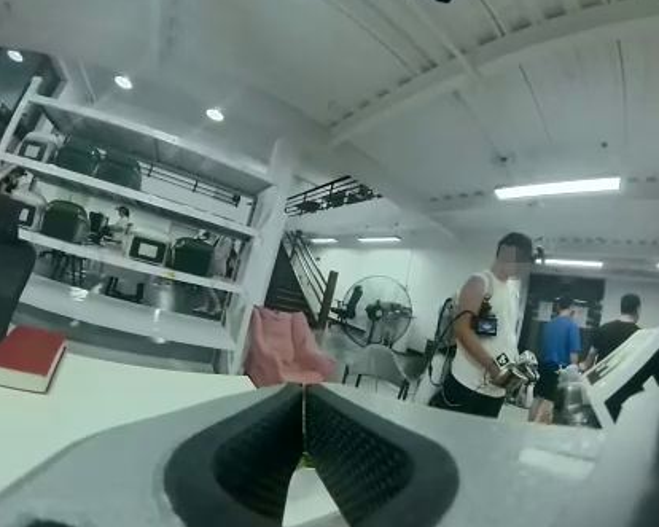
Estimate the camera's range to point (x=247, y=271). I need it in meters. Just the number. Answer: 2.07
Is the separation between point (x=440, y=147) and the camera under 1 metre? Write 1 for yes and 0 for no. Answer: 0
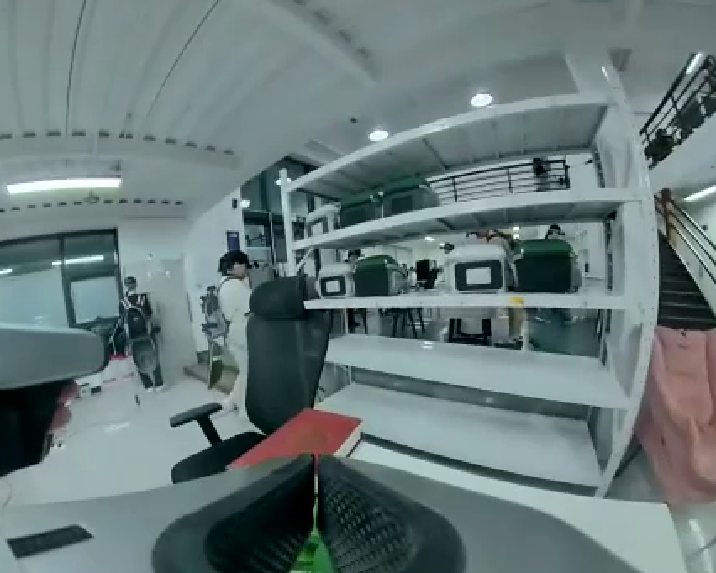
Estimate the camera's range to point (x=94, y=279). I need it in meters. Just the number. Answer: 2.88
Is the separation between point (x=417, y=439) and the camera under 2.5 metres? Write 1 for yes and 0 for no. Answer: 1
